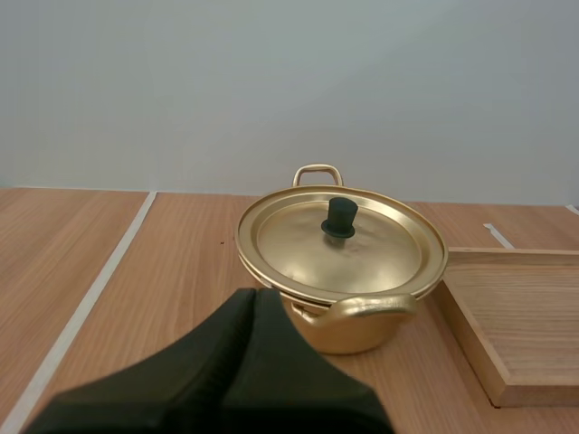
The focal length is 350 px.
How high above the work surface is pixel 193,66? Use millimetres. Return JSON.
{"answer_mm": 164}

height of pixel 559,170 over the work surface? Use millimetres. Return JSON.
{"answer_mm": 58}

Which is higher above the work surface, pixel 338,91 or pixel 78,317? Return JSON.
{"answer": "pixel 338,91"}

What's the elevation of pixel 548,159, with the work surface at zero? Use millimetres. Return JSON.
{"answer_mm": 73}

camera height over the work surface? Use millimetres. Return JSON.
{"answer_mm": 227}

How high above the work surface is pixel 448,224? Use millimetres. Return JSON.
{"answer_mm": 0}

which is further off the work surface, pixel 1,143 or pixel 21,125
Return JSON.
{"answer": "pixel 21,125"}

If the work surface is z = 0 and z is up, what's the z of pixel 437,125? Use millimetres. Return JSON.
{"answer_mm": 111}

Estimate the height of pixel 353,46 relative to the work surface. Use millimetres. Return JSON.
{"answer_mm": 196}

